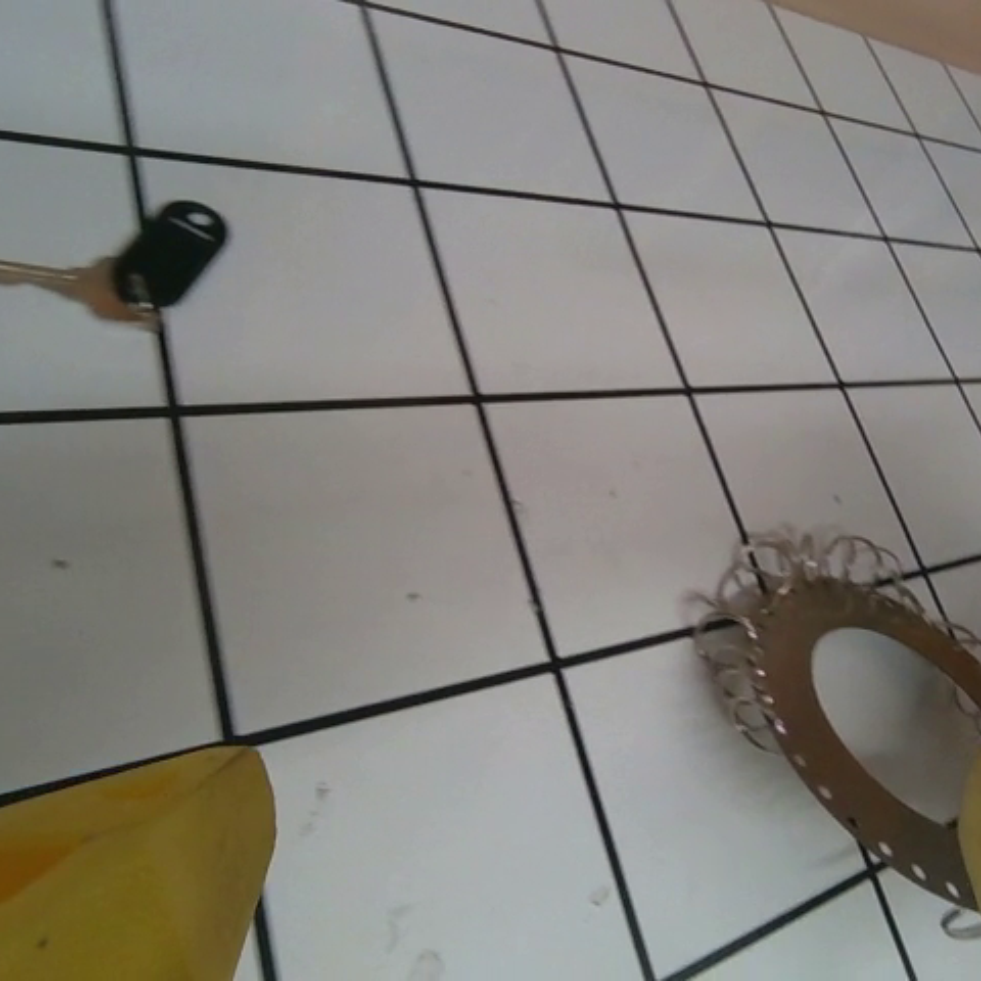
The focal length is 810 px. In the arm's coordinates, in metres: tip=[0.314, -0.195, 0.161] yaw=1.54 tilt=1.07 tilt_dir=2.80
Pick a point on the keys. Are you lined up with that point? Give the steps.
Keys: at (166, 256)
Where the gripper would land if lowered straight down: (326, 881)
Gap right in the picture ≈ -0.084 m
Gap up in the picture ≈ 0.178 m
Picture right, in the arm's axes = (cos(yaw), sin(yaw)) = (cos(1.54), sin(1.54)) = (0.031, 1.000)
Picture up, in the arm's axes = (-sin(yaw), cos(yaw)) = (-1.000, 0.031)
Move = gap right × picture right + gap up × picture up = -0.084 × (0.031, 1.000) + 0.178 × (-1.000, 0.031) = (-0.181, -0.078) m
Goal = tip + move = (0.314, -0.195) + (-0.181, -0.078) = (0.133, -0.273) m
Distance to move = √((-0.181)² + (-0.078)²) = 0.197 m
Lined up (within 0.02 m)? 0.197 ≥ 0.02, so no
